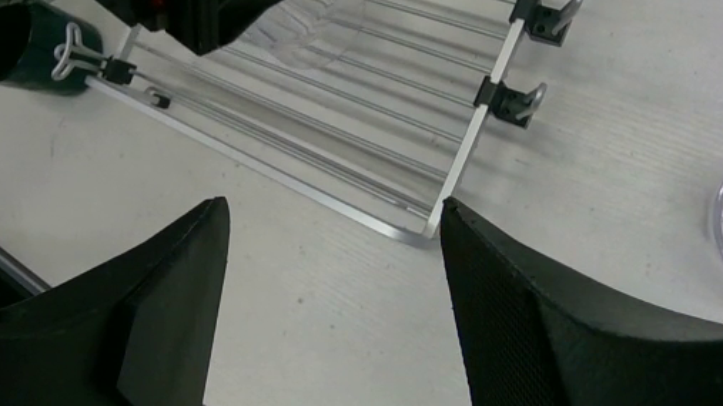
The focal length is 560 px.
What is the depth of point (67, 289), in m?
0.082
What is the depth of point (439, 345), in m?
0.382
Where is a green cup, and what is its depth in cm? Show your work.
Location: (16, 39)
Edges: (28, 89), (43, 5)
Size in pixels = sqrt((43 - 28)**2 + (89 - 5)**2) = 85 px
True size ~ 7.9 cm
Depth = focal length * true size / size in pixels = 560 * 7.9 / 85 = 52.0 cm
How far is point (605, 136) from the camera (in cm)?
36.0
